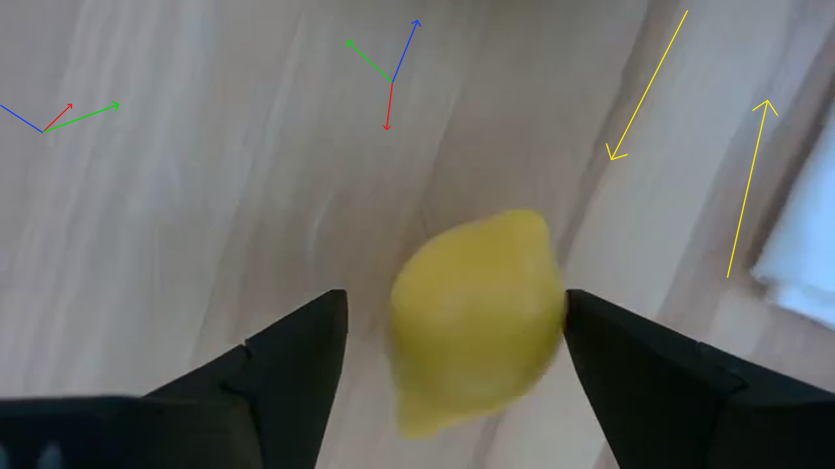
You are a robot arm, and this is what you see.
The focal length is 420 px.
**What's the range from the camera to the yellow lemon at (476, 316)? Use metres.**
about 0.10 m

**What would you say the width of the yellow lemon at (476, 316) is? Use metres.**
about 0.04 m

